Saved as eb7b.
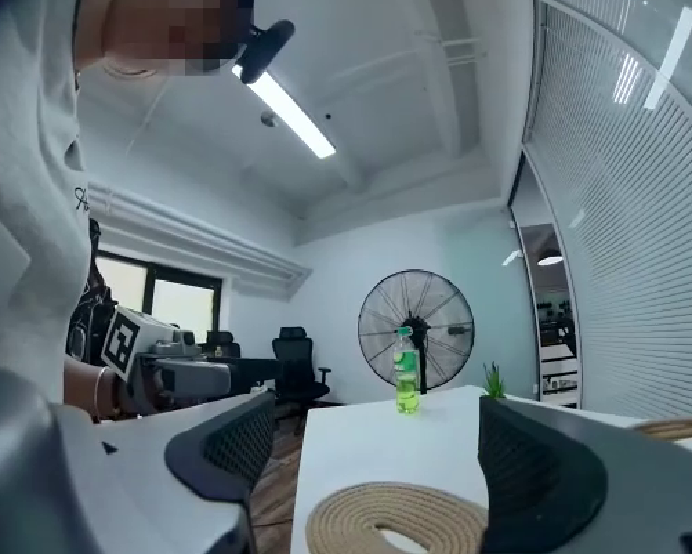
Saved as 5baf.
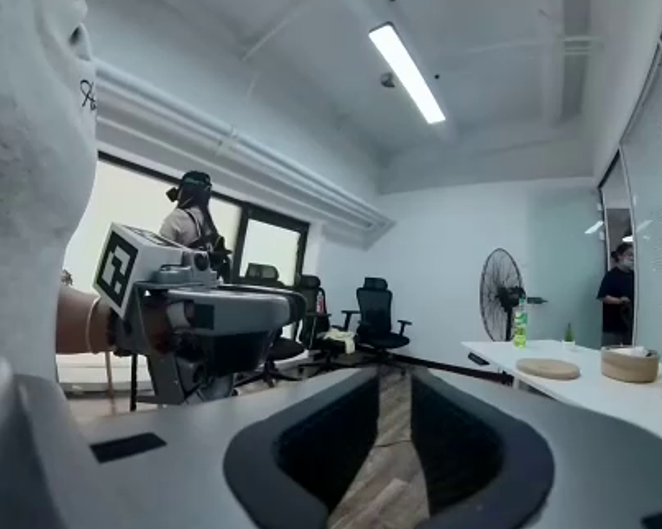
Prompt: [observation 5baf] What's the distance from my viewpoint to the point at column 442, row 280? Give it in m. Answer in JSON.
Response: {"answer_m": 2.95}

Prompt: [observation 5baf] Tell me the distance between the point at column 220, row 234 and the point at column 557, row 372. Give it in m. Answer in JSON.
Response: {"answer_m": 2.85}

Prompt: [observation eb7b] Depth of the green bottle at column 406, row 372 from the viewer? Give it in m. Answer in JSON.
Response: {"answer_m": 0.51}

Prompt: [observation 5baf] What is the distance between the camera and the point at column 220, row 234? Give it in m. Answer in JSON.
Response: {"answer_m": 2.62}

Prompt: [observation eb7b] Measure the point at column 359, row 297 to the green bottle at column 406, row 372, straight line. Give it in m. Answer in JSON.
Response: {"answer_m": 2.11}

